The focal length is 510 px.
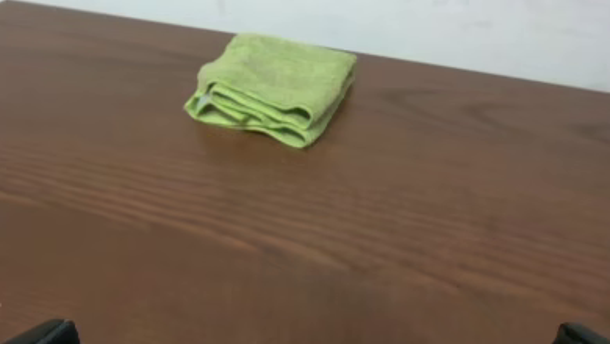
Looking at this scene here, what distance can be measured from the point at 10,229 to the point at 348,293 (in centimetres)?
22.8

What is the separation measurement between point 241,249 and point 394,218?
115mm

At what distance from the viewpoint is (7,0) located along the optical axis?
704 millimetres

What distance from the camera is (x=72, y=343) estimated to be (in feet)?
0.31

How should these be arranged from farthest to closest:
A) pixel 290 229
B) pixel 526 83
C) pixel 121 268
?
pixel 526 83 → pixel 290 229 → pixel 121 268

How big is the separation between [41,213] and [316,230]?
0.19 meters

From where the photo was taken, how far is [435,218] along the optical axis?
1.232 feet

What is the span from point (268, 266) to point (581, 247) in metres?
0.22

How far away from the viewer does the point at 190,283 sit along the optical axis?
1.022 feet

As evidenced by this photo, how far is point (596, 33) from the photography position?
0.57 metres

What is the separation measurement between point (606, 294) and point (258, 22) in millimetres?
502

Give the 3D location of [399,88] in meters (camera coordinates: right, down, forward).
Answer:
(0.102, -0.090, 0.547)

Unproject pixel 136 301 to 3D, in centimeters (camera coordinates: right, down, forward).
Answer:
(-9.9, 7.6, 29.8)

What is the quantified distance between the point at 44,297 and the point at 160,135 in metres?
0.18

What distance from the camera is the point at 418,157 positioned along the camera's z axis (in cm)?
44.1

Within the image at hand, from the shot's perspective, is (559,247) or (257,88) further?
(257,88)

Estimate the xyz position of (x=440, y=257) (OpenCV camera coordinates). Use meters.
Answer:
(0.091, 0.058, 0.342)

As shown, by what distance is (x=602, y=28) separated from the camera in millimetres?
565

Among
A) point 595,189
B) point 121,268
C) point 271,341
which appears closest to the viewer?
point 271,341

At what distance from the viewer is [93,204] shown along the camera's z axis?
0.36m

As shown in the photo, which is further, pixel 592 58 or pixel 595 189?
pixel 592 58

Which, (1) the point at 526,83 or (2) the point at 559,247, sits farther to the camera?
(1) the point at 526,83

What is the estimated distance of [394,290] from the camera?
0.32 metres
